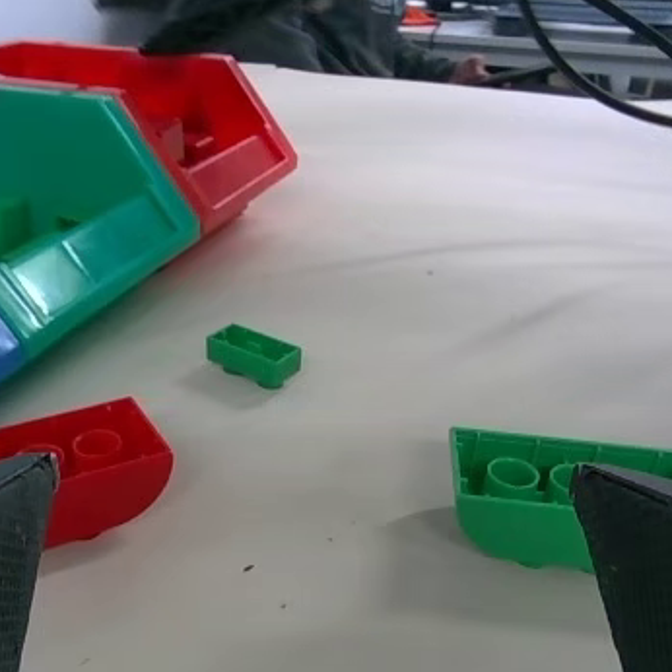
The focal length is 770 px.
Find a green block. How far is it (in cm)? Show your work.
Position in the image: (268, 360)
Edge pixels: (209, 340), (296, 372)
Size in the image = sqrt((296 - 209)^2 + (372 - 340)^2) = 93 px
Physical size ≈ 3.4 cm
Depth = focal length * physical size / size in the image = 770 * 3.4 / 93 = 28.2 cm
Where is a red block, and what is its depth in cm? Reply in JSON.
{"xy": [113, 457], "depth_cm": 19.6}
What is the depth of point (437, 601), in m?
0.185
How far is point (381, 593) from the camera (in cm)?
18.8
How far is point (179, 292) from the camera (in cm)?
33.7
